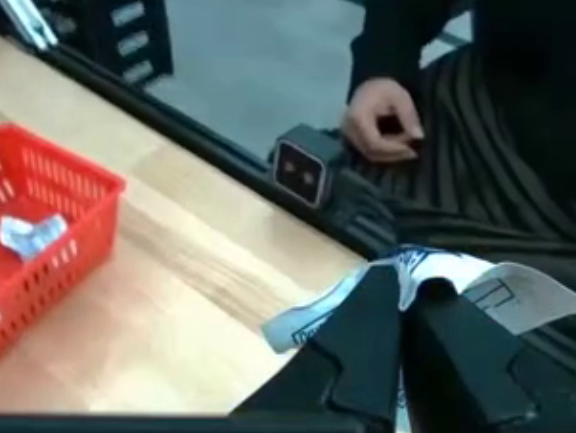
Check if pixel (x=31, y=301) is closer to camera than pixel (x=349, y=22).
1: Yes 2: No
1
Check if pixel (x=492, y=104) is closer to camera than pixel (x=282, y=27).
1: Yes 2: No
1
Check if pixel (x=332, y=106) is closer to camera than pixel (x=454, y=68).
1: No 2: Yes
1
Depth estimate for pixel (x=303, y=54), please.
1: 2.1 m 2: 4.2 m 3: 1.1 m
1
